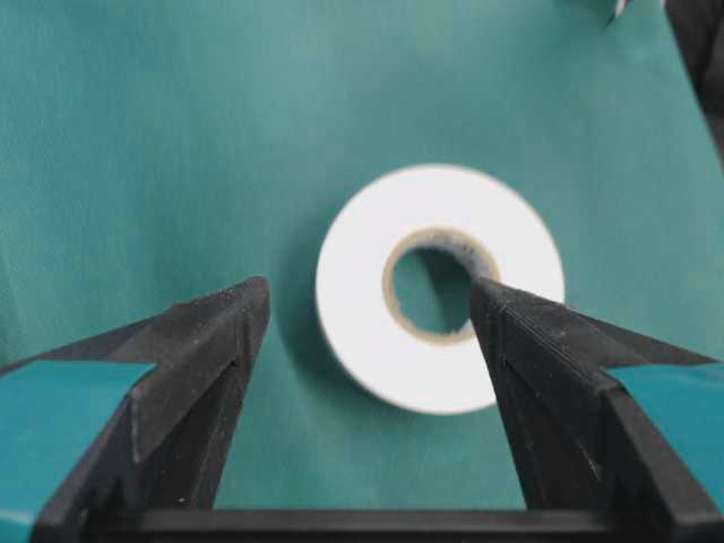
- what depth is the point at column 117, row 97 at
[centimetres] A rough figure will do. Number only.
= 24
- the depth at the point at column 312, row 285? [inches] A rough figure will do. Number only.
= 9
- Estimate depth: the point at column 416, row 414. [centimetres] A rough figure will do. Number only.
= 23
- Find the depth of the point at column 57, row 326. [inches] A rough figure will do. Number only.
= 9
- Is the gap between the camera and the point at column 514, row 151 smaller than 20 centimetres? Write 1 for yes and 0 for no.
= 0
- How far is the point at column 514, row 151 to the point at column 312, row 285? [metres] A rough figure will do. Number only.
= 0.08
